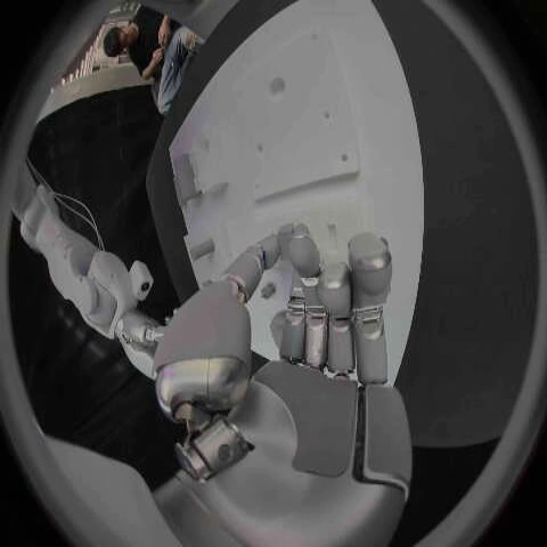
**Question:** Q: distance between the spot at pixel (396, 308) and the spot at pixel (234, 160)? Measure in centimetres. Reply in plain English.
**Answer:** The real-world distance between the spot at pixel (396, 308) and the spot at pixel (234, 160) is approximately 21.6 cm.

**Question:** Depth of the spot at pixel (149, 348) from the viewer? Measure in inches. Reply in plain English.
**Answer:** The spot at pixel (149, 348) sits 7.4 in from the camera.

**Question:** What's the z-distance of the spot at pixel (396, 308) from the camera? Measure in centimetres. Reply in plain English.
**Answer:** In this image, the depth of the spot at pixel (396, 308) is roughly 11.6 cm.

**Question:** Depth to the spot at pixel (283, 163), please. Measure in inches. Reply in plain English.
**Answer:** In this image, the depth of the spot at pixel (283, 163) is roughly 5.0 in.

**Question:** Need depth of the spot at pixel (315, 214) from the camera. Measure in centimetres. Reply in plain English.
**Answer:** The depth of the spot at pixel (315, 214) is 12.7 cm.

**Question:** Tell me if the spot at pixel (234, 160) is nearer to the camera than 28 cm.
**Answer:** Yes

